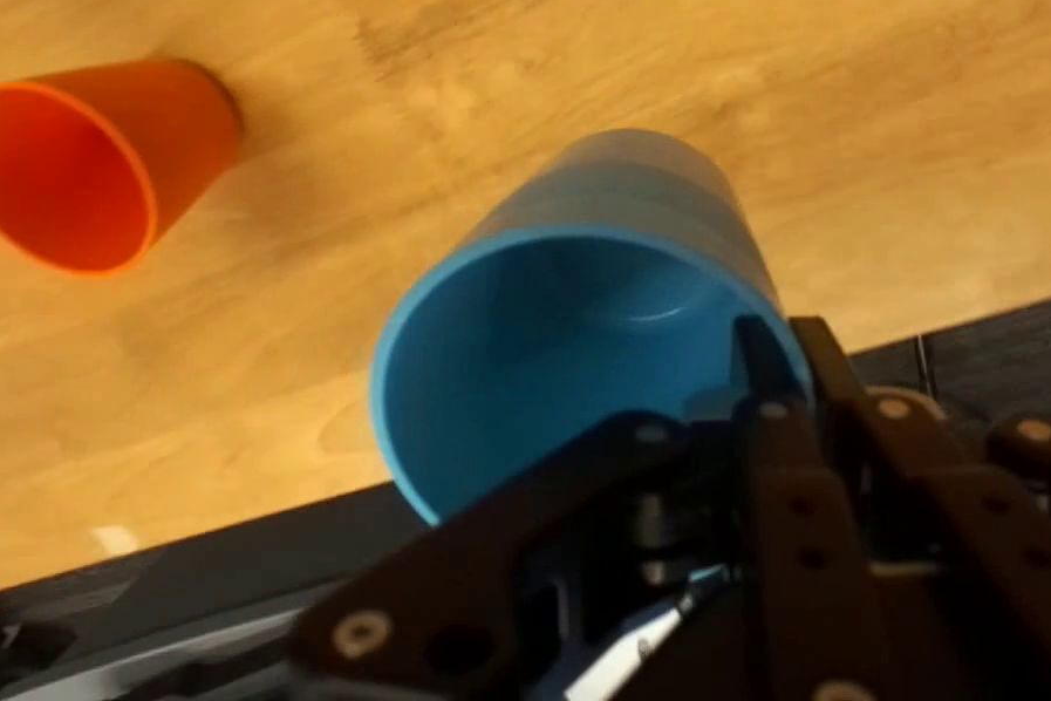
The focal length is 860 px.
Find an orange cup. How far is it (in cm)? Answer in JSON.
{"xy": [70, 192], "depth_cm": 36.4}
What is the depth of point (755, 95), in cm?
35.3
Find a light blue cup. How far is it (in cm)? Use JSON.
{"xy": [560, 327], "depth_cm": 21.9}
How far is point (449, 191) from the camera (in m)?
0.39
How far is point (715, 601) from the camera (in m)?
0.09
